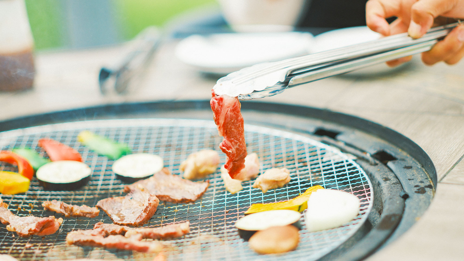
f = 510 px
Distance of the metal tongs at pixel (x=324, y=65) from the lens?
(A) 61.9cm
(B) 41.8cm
B

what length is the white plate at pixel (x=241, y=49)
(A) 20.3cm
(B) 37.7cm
A

